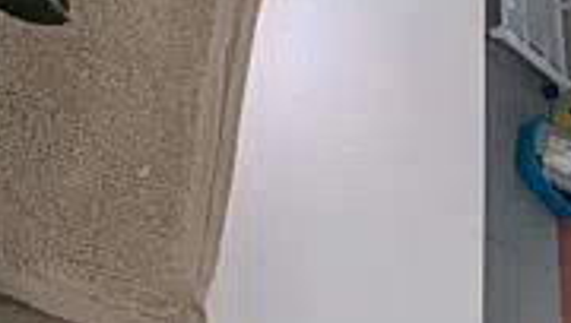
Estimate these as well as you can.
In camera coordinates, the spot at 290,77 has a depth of 34 centimeters.
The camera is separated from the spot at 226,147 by 28 centimeters.
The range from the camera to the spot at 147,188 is 25 centimeters.
